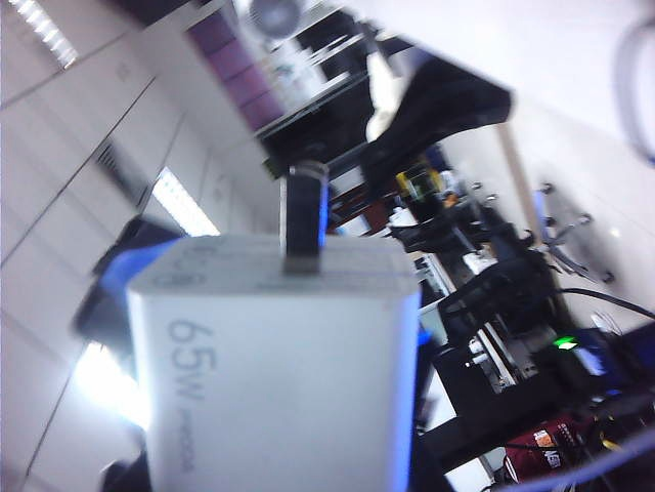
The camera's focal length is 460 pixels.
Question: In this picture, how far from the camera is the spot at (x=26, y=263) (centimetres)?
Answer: approximately 252.7 centimetres

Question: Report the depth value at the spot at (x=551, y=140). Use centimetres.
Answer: approximately 235.8 centimetres

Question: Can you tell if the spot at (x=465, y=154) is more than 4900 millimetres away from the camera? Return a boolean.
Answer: false

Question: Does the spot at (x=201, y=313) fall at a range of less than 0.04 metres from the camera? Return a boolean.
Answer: false

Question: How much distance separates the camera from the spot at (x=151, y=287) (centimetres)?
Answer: approximately 6.9 centimetres

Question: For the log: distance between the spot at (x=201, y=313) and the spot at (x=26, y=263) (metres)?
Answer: approximately 2.958 metres

